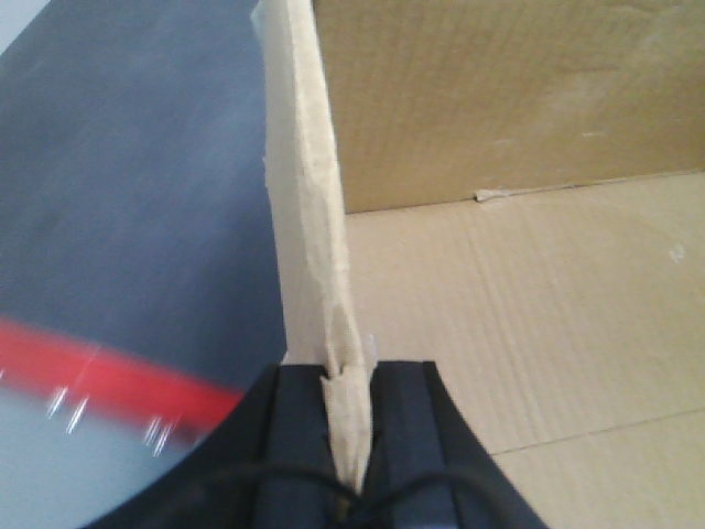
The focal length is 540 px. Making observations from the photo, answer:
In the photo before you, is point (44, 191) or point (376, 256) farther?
point (44, 191)

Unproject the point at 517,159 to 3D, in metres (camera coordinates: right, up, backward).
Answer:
(0.105, 0.048, -0.330)

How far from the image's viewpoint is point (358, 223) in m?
0.336

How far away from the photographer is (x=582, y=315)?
335mm

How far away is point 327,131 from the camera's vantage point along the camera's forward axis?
10.4 cm

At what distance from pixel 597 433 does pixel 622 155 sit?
0.170 meters

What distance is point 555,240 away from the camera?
0.354m

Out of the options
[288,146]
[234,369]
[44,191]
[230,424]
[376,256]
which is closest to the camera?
[230,424]

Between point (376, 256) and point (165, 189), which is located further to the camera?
point (165, 189)

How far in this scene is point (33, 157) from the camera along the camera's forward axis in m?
0.592

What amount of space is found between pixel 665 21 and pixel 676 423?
0.665ft

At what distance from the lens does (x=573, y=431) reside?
0.304 m

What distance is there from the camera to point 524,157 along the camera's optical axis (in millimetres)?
329

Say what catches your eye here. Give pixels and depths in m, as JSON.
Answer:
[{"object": "plain brown corrugated cardboard carton", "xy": [529, 287], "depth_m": 0.336}]

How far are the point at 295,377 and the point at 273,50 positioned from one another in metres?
0.078

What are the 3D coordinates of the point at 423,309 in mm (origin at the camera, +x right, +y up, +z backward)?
(49, -40, -324)

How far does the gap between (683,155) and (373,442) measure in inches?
14.39

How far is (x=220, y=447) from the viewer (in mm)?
81
